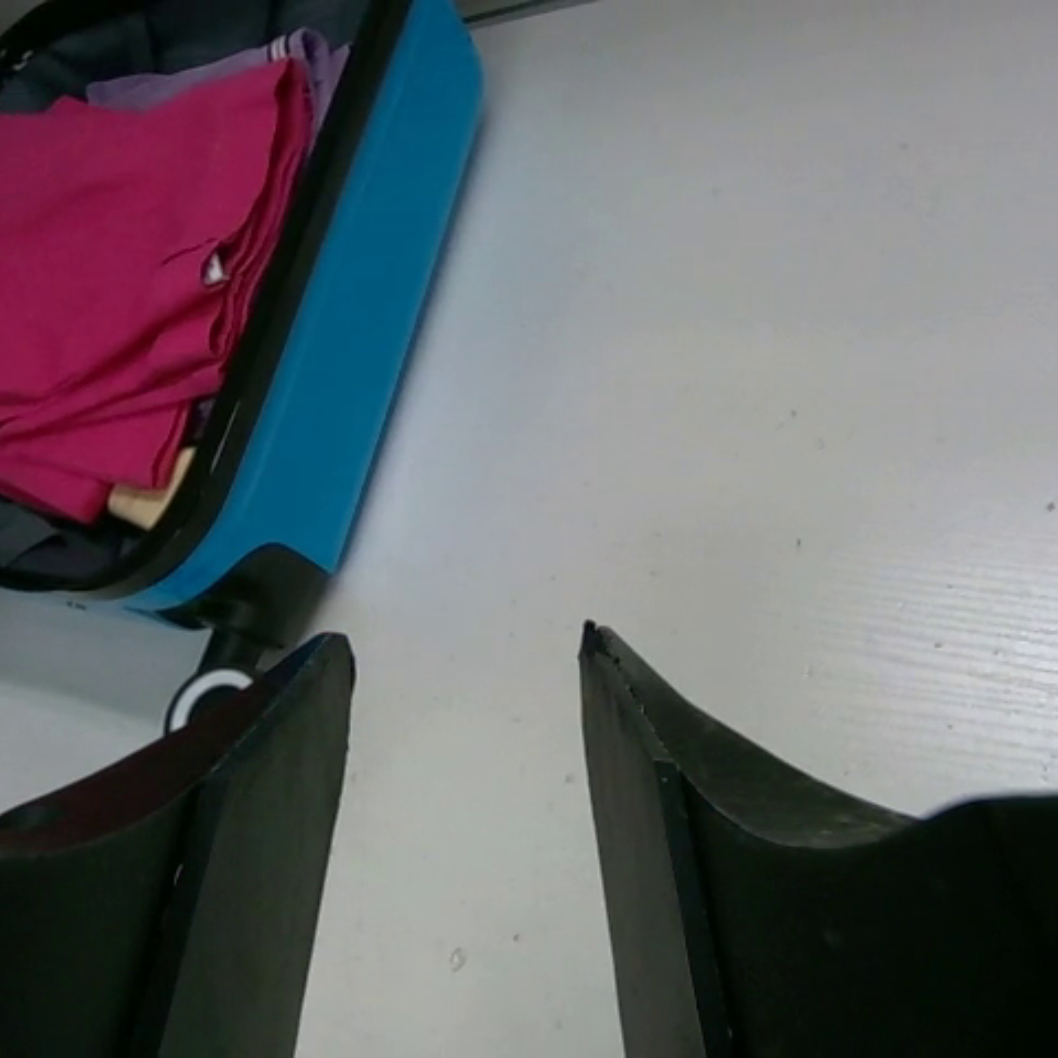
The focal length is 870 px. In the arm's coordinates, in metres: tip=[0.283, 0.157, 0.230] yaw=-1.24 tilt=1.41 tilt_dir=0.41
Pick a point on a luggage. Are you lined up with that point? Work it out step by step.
Luggage: pixel (243, 545)
Where the gripper would land if lowered vertically: (739, 843)
Gap right in the image ~ -0.173 m
Gap up in the image ~ 0.123 m
Image right, in the arm's axes = (cos(yaw), sin(yaw)) = (cos(-1.24), sin(-1.24)) = (0.325, -0.946)
Image up, in the arm's axes = (-sin(yaw), cos(yaw)) = (0.946, 0.325)
Move = gap right * image right + gap up * image up = -0.173 * (0.325, -0.946) + 0.123 * (0.946, 0.325) = (0.060, 0.204) m
Goal = tip + move = (0.283, 0.157) + (0.060, 0.204) = (0.343, 0.361) m
Length of the move = sqrt(0.060**2 + 0.204**2) = 0.213 m
Lined up (within 0.02 m)? 0.213 >= 0.02, so no
